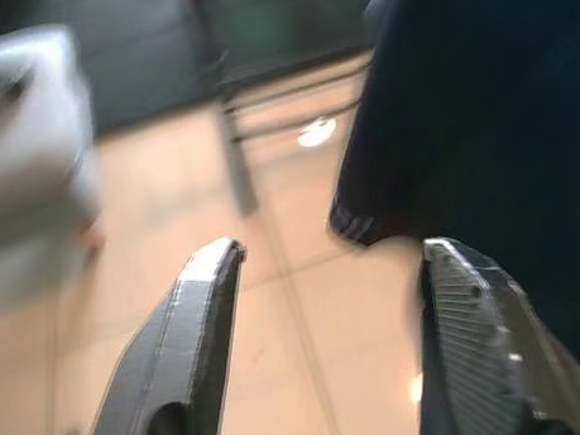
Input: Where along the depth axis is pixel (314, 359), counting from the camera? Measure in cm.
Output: 101.9 centimeters
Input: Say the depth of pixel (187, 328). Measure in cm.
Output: 7.8 centimeters
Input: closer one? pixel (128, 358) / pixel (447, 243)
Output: pixel (128, 358)
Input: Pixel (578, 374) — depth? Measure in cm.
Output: 7.2 centimeters
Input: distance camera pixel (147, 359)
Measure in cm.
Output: 7.4 centimeters
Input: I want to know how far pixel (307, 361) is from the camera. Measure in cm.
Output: 101.9 centimeters
